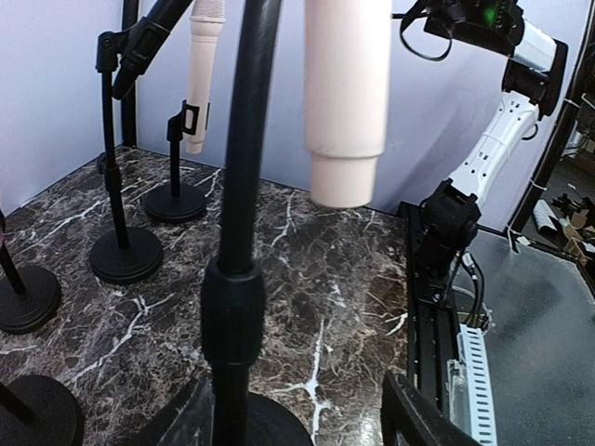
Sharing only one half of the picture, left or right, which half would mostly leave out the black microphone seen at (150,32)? Right.
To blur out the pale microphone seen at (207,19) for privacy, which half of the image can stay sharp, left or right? Right.
